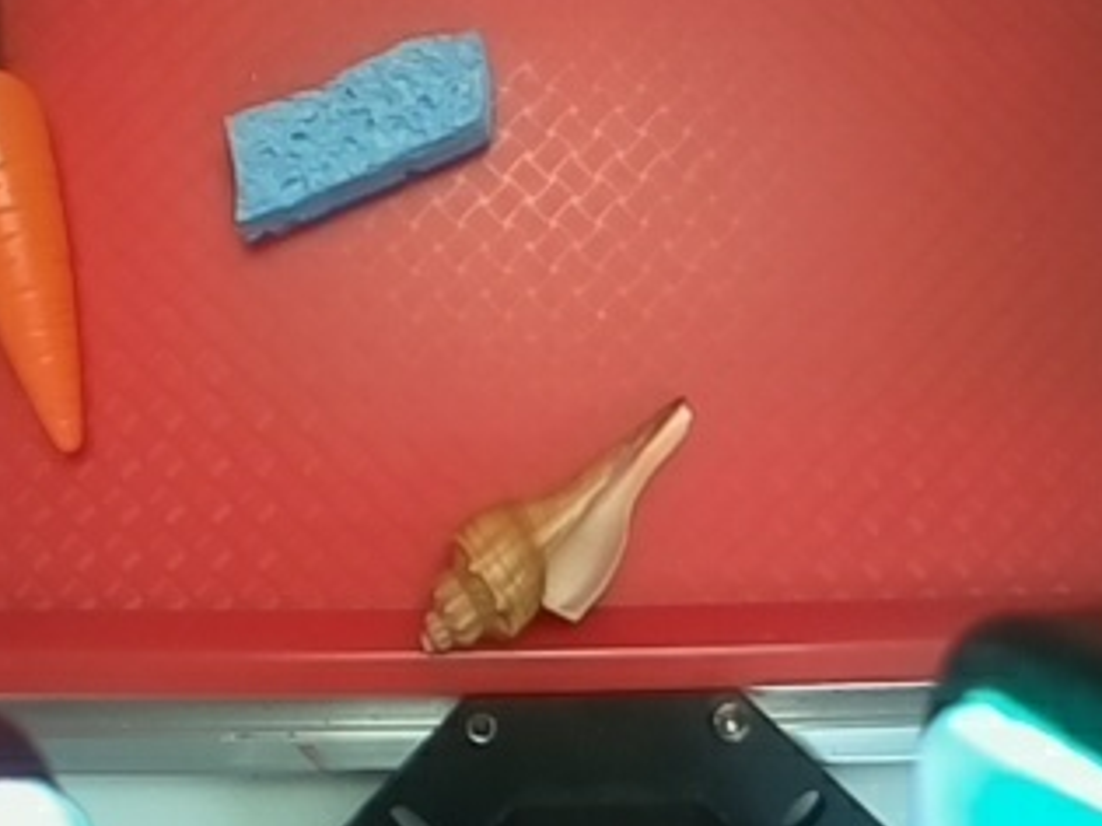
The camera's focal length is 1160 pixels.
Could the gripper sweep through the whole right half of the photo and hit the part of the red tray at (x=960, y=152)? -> yes
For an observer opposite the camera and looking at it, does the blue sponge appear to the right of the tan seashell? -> yes
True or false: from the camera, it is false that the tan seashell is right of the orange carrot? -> false
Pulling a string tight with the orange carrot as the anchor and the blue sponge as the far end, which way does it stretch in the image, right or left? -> right
